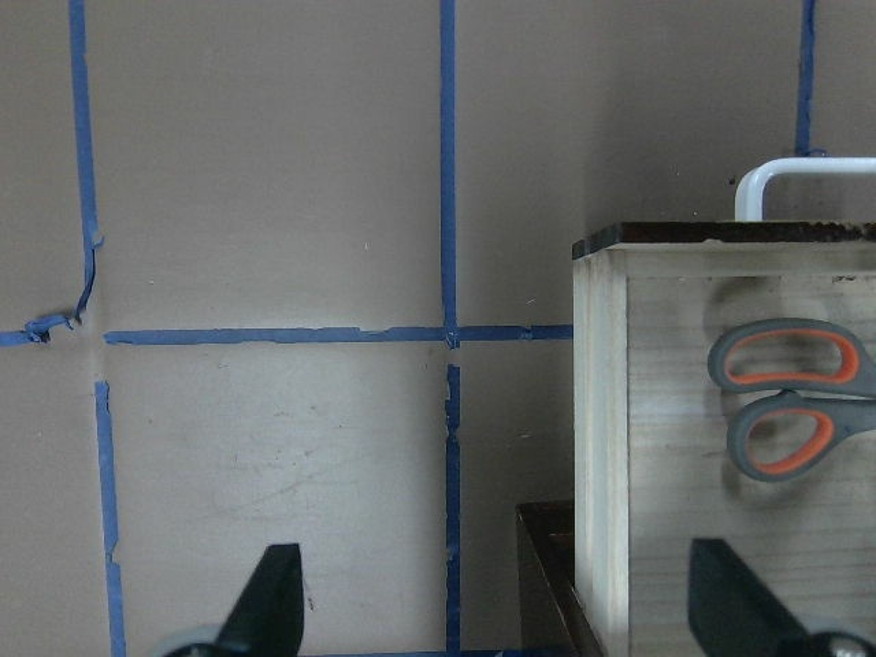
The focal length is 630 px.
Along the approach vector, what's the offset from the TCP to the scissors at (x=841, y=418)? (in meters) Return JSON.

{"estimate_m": 0.173}

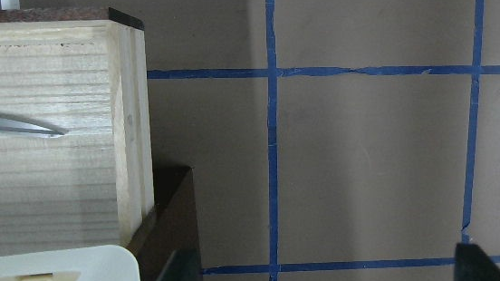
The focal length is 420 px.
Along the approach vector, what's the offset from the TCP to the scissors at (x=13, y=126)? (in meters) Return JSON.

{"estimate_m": 0.196}

